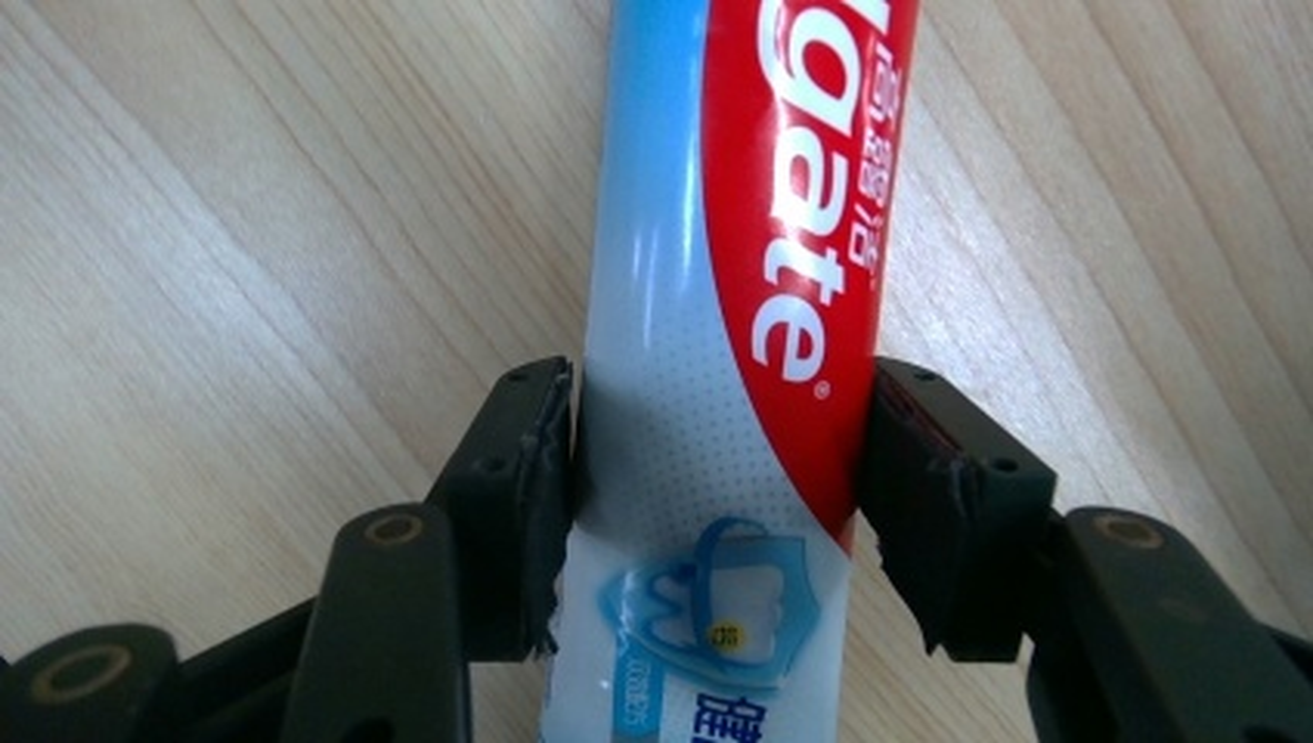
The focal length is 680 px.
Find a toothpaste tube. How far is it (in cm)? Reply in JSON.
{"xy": [760, 85], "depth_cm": 7.3}
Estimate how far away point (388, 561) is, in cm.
6.0
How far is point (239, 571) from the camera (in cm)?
12.4
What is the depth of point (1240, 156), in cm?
10.8
